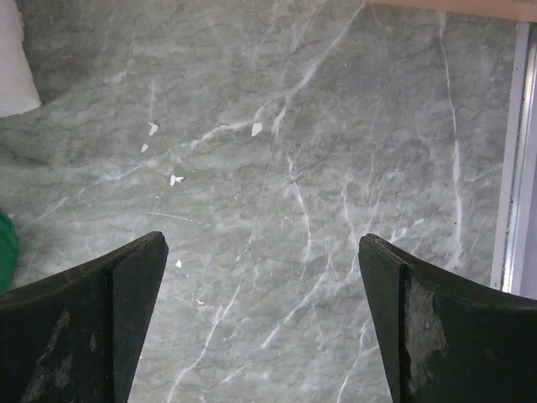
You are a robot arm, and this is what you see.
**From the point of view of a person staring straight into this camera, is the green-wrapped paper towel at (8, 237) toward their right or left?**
right

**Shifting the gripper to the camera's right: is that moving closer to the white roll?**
no

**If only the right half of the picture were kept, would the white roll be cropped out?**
yes

